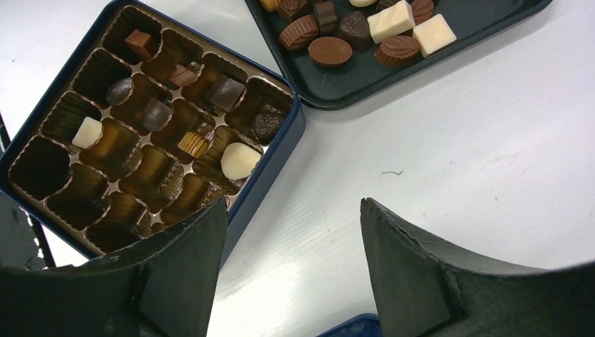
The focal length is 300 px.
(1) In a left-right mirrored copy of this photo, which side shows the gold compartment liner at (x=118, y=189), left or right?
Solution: Right.
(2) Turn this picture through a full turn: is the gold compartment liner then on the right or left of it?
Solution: Left.
